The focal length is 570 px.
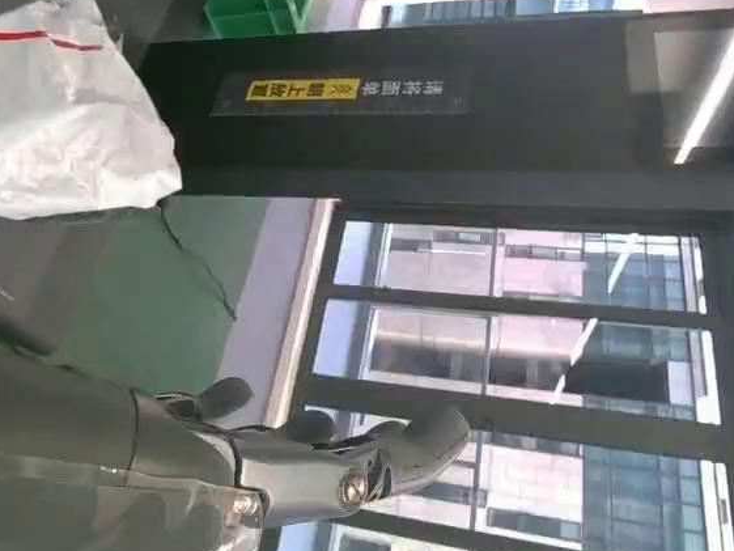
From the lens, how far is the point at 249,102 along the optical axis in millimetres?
455

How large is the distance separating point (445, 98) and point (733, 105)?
7.18 inches

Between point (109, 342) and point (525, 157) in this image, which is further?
point (109, 342)

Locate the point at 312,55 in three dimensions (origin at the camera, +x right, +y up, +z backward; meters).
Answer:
(-0.046, 0.182, -0.466)

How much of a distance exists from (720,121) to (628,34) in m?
0.093

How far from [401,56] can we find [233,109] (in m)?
0.140

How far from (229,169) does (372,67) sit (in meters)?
0.138

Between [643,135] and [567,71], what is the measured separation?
0.073m

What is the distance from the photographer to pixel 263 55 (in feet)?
1.561

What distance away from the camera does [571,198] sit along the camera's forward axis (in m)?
0.399

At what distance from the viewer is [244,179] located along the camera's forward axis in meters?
0.436

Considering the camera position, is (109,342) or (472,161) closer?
(472,161)

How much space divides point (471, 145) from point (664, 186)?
0.123 metres

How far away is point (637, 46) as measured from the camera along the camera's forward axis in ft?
1.358

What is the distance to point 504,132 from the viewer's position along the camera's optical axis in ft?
1.315

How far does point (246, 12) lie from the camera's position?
653 mm

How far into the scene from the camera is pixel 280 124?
1.437 feet

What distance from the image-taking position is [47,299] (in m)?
0.435

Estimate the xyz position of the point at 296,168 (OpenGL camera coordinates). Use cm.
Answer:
(-5.3, 8.0, -42.0)

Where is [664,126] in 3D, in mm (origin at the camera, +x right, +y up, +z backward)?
(191, 97, -382)
